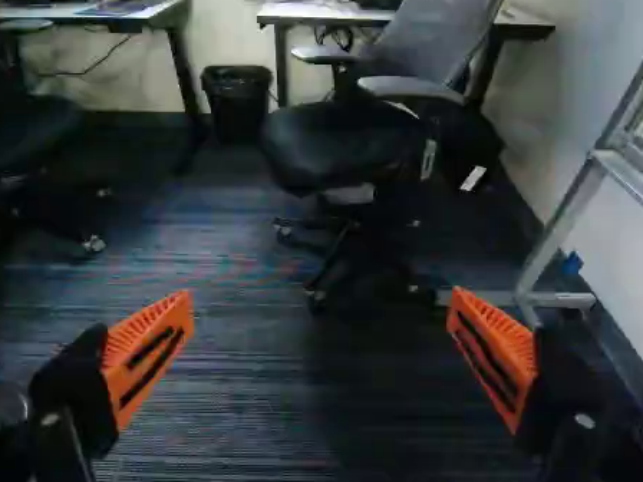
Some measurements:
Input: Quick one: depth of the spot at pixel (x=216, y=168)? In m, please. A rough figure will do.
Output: 1.84 meters
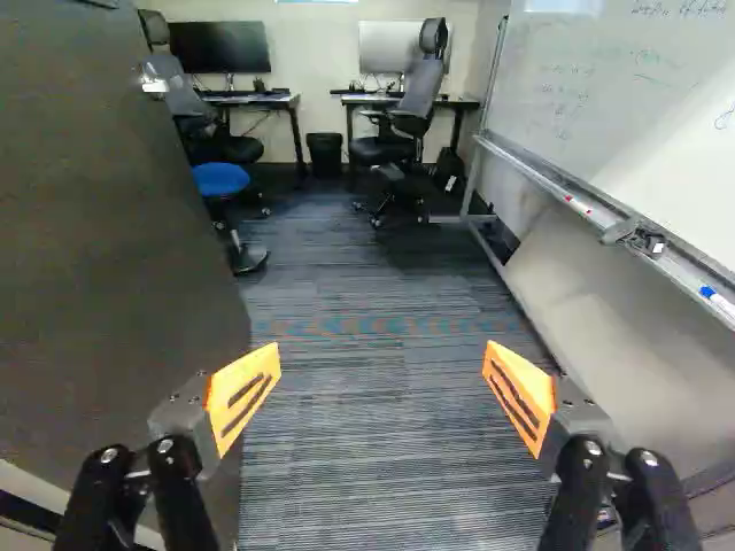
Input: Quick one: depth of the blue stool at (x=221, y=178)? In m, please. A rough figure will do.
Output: 1.37 meters
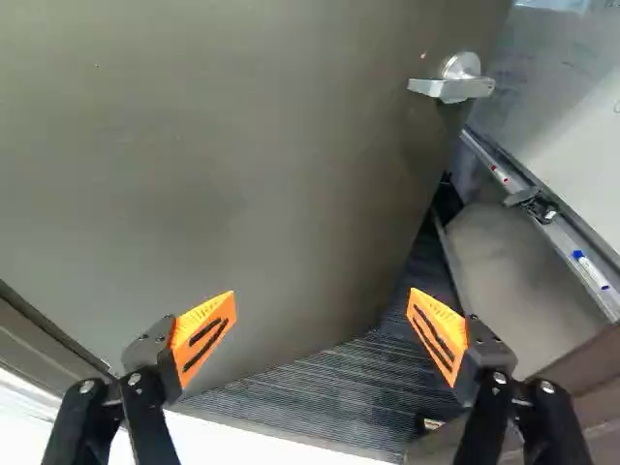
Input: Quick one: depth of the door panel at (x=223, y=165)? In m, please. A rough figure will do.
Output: 0.39 meters
